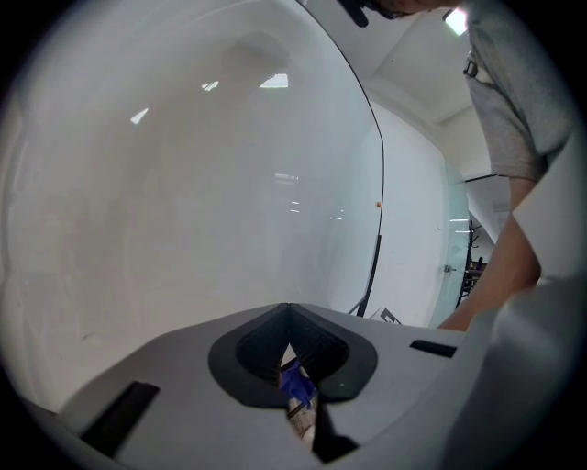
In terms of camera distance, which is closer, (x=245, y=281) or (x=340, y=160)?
(x=245, y=281)

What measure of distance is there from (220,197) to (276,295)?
5.15 inches

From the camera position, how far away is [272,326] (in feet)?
0.263

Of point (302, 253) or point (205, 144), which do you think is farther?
point (302, 253)

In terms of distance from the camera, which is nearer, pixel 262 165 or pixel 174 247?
pixel 174 247

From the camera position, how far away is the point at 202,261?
9.8 cm

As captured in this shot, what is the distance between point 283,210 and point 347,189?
0.202 meters

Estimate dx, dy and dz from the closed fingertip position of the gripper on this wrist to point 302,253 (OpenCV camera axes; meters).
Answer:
(0.006, -0.027, 0.088)

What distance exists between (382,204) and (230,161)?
771 millimetres

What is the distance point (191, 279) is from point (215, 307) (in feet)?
0.120

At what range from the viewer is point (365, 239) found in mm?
470

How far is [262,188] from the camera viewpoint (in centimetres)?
13.3

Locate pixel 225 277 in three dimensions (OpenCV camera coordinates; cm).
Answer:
(-6.0, 3.8, 11.4)

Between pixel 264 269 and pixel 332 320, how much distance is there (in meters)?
0.094

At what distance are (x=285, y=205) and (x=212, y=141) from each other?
99 millimetres

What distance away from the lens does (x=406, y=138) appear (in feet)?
3.267

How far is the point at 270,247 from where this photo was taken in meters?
0.151

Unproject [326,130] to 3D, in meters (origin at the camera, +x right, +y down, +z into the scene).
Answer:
(0.061, -0.186, 0.208)

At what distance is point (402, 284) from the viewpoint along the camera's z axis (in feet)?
3.249

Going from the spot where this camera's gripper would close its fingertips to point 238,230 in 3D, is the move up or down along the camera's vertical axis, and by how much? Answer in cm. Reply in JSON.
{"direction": "up", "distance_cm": 5.7}

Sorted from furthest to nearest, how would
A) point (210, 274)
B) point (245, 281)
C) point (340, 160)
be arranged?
point (340, 160), point (245, 281), point (210, 274)

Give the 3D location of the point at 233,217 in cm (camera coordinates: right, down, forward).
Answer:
(-5.1, -1.6, 11.4)

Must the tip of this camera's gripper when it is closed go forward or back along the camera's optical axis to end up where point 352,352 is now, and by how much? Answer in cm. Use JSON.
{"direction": "back", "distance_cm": 6.4}

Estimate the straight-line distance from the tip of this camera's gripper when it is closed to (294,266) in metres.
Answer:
0.080

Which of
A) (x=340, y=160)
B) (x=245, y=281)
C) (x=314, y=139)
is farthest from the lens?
(x=340, y=160)

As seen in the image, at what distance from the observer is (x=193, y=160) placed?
0.081 metres

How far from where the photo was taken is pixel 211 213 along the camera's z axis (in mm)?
99
